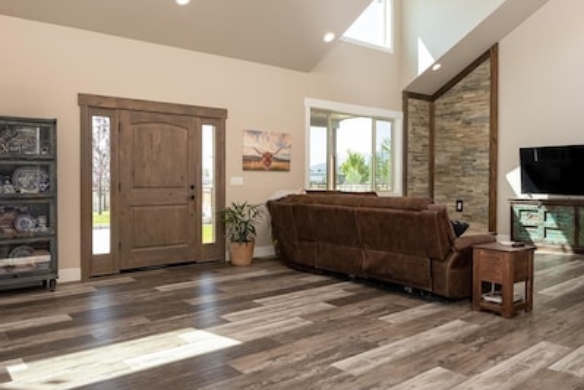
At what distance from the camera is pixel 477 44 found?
335 inches

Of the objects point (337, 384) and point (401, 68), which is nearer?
point (337, 384)

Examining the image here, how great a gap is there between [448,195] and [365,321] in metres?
6.17

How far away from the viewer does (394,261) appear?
195 inches

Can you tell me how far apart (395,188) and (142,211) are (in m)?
5.01

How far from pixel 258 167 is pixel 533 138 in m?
4.79

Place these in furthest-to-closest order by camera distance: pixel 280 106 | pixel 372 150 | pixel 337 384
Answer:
pixel 372 150 > pixel 280 106 > pixel 337 384

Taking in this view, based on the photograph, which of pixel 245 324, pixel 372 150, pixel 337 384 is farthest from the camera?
pixel 372 150

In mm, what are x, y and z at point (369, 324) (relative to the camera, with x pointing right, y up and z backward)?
(611, -1018, -3910)

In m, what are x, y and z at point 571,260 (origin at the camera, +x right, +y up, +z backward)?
(3.88, -0.89, -6.88)

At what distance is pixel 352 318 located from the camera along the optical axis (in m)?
4.07

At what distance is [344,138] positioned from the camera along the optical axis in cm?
844

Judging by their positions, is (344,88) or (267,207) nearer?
(267,207)

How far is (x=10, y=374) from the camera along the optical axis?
9.53 ft

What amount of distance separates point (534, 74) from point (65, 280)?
25.8ft

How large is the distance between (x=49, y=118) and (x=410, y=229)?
3.99 metres

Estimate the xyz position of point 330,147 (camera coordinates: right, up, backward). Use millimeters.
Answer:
(641, 818, -8197)

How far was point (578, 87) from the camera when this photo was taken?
305 inches

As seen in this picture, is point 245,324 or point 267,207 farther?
point 267,207

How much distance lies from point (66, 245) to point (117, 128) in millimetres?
1461

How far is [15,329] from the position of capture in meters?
3.74

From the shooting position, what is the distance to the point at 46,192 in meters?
4.95

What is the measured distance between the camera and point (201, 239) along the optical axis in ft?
21.4
